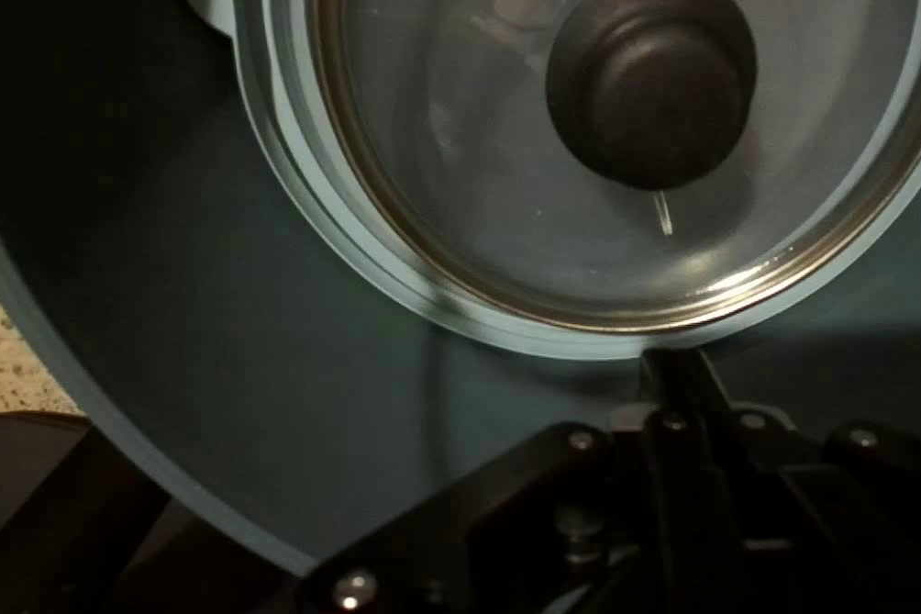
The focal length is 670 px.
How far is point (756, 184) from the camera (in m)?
0.228
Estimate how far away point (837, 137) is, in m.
0.220
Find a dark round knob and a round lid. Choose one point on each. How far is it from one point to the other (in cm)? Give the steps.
Dark round knob: pixel (652, 61), depth ≈ 16.1 cm
Round lid: pixel (624, 157), depth ≈ 17.4 cm
Gap in the image plane ≈ 2.1 cm
Depth gap = 17.4 − 16.1 = 1.3 cm
Straight-line distance = √(gap in the image plane² + depth gap²) = √(2.1² + 1.3²) = 2.5 cm
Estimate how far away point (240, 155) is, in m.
0.206
